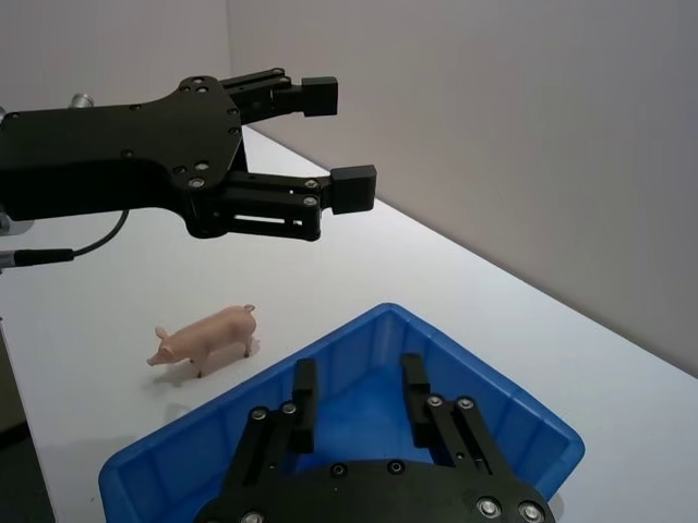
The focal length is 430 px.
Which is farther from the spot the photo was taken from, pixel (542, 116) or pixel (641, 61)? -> pixel (542, 116)
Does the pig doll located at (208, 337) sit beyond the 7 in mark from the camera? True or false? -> true
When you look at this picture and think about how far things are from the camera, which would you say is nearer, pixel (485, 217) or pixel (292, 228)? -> pixel (292, 228)
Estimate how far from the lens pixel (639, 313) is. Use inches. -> 17.3 in
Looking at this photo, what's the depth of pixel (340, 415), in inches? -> 13.7 in
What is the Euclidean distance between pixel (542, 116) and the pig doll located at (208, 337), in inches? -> 15.6 in
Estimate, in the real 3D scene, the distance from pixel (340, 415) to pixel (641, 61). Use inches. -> 15.6 in
